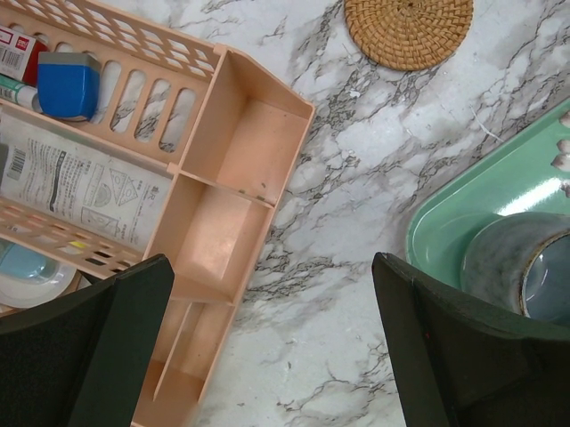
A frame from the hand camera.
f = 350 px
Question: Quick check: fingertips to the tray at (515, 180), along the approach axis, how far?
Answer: Approximately 12.8 cm.

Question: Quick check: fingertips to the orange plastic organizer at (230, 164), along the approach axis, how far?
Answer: Approximately 14.9 cm.

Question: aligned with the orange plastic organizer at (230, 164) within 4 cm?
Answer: No

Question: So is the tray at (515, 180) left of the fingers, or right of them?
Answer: Right, that's it.

